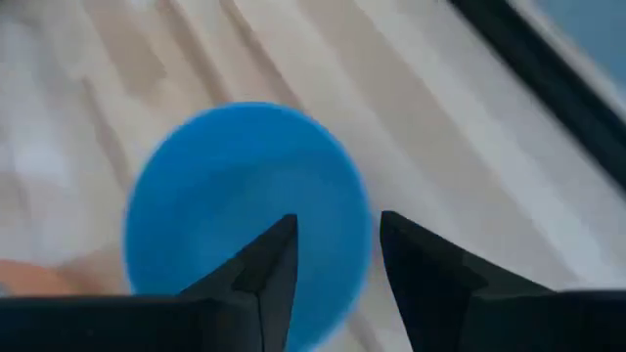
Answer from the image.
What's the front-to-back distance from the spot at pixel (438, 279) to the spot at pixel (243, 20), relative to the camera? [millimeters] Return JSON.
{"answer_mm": 217}
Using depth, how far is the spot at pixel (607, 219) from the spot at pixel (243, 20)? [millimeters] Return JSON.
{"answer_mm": 318}
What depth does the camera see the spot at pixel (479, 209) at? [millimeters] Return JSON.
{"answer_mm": 222}
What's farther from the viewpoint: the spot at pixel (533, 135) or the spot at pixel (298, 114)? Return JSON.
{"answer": "spot at pixel (533, 135)"}
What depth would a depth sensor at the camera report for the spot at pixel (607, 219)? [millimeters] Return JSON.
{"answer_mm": 206}
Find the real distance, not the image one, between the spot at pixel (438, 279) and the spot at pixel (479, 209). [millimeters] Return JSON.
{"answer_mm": 178}
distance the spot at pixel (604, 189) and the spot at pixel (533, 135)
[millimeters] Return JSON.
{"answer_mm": 55}
